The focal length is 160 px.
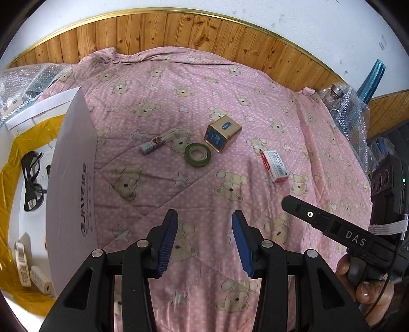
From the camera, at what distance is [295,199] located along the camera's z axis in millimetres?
151

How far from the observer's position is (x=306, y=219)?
0.435ft

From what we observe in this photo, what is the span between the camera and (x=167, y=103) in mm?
348

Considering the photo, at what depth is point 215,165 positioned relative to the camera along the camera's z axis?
11.31 inches

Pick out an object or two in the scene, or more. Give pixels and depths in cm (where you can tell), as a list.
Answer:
- green tape roll [197, 154]: 29.0 cm
- bottle [337, 97]
- wooden headboard [178, 30]
- white open box [71, 183]: 13.6 cm
- pink bear-print quilt [178, 107]: 34.7 cm

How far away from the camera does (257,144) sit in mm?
338

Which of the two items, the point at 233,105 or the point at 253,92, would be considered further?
the point at 253,92

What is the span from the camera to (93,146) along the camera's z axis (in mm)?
234

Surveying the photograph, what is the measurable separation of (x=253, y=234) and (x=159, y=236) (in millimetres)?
56

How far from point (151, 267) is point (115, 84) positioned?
0.462 metres

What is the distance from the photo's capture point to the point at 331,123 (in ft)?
1.642

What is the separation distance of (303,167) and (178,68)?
0.485 m

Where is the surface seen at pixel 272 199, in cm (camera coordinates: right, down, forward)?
(12.9, 5.1, 27.5)

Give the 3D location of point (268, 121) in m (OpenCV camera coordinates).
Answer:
(0.183, -0.146, 0.403)

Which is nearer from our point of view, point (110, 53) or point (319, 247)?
point (319, 247)

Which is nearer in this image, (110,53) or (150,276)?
(150,276)

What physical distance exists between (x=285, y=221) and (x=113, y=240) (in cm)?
28.7

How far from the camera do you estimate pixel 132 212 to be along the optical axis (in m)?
0.211
